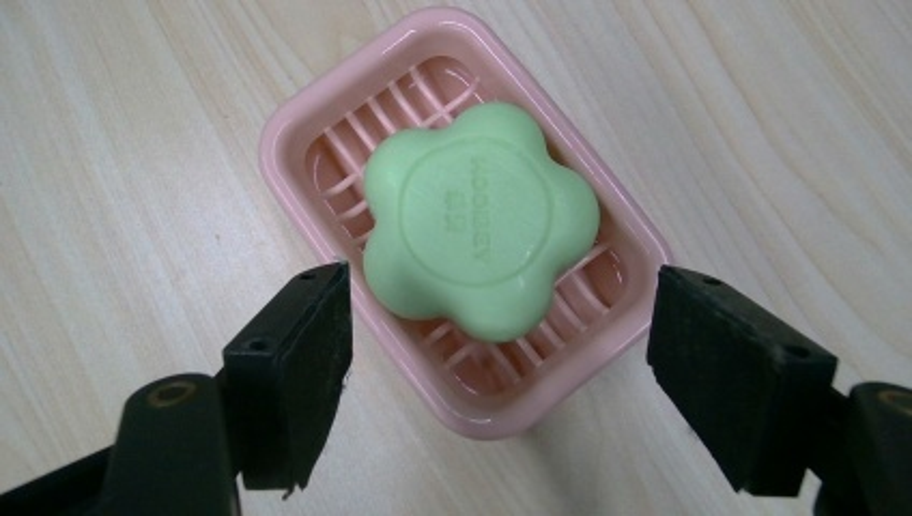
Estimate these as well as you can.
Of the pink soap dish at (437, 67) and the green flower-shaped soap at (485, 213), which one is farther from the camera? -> the pink soap dish
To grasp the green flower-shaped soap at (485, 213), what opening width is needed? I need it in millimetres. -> around 58 millimetres
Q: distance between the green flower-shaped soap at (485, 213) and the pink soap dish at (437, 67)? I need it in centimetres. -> around 6.7 centimetres
